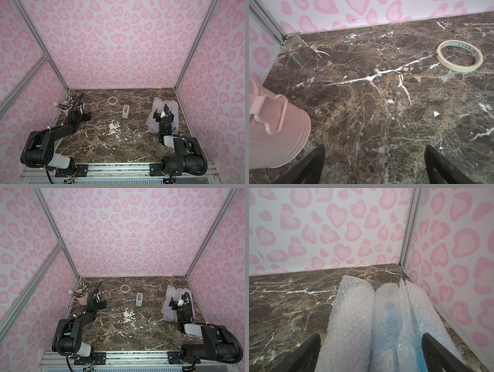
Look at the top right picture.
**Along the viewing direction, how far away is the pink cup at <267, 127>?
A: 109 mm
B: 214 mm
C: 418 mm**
A

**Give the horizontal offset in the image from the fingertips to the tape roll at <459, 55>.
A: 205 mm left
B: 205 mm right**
B

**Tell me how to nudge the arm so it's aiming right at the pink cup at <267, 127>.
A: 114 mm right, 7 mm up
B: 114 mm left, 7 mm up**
B

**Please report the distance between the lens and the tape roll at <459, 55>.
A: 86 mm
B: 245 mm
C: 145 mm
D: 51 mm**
B

